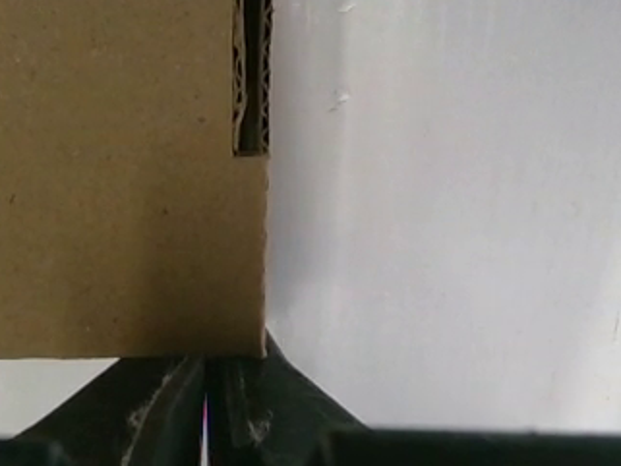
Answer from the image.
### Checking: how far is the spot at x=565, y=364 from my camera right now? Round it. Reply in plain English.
Its depth is about 18 cm.

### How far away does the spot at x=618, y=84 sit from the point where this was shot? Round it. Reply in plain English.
The depth is 16 cm.

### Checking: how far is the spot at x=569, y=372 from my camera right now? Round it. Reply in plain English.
Approximately 18 cm.

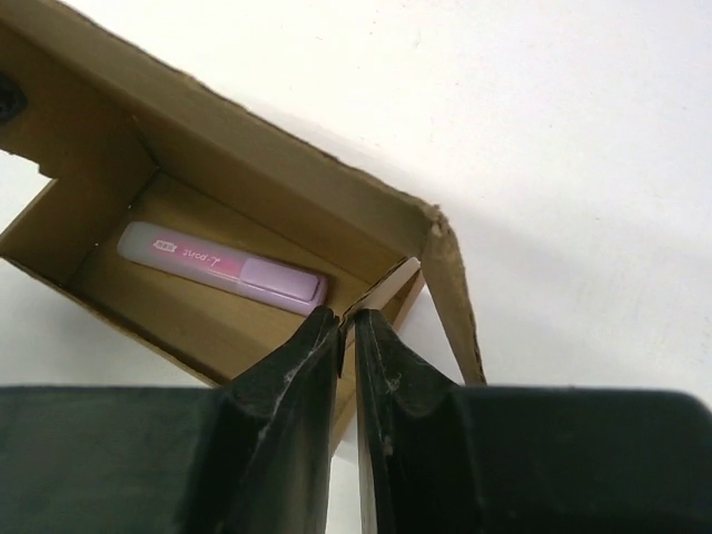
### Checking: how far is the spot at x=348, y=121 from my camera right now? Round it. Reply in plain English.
Its depth is about 28 cm.

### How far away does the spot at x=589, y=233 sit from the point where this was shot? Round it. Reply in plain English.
The depth is 25 cm.

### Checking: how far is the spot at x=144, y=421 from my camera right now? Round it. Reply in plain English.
Approximately 3 cm.

